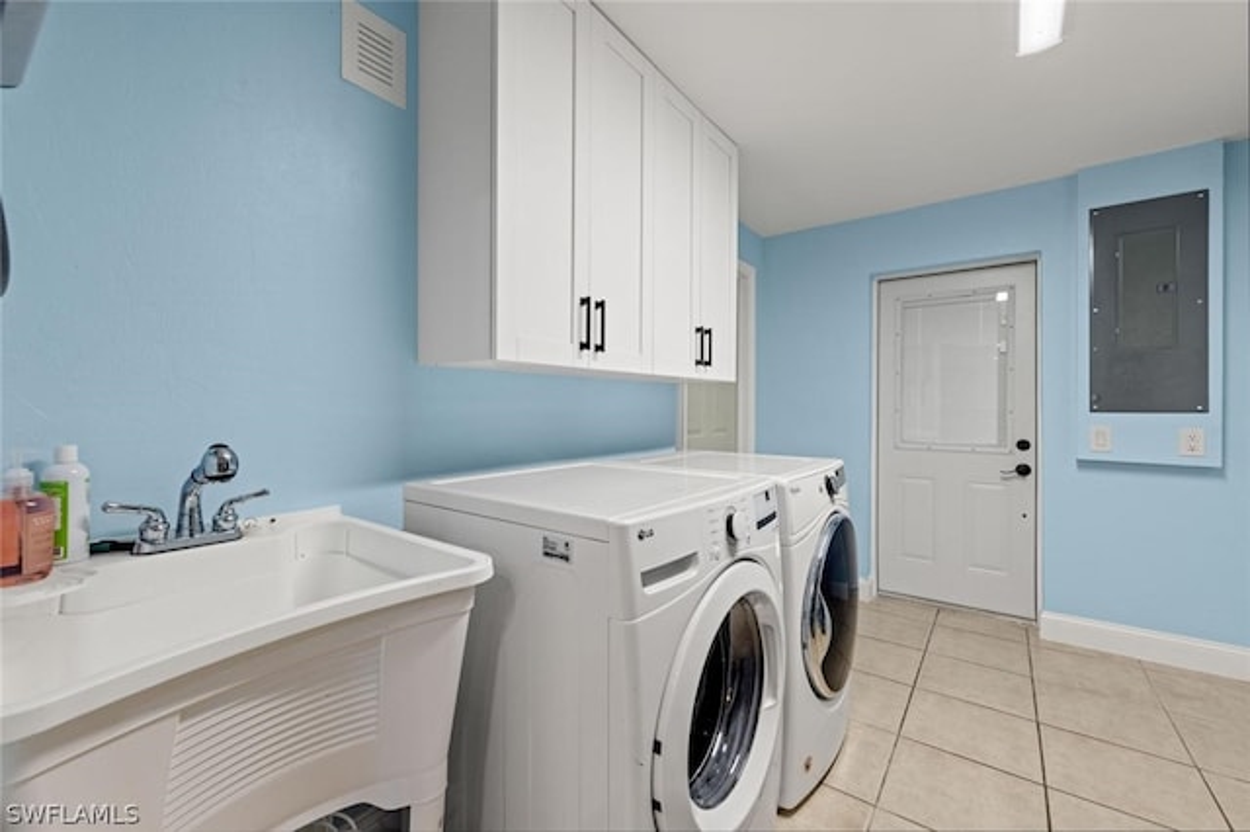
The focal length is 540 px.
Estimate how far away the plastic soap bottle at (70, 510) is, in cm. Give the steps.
Edge pixels: (64, 443), (64, 563)
Real size ≈ 20.6 cm
Size in pixels = 563 - 443 = 120 px
Depth = focal length * real size / size in pixels = 540 * 20.6 / 120 = 92.7 cm
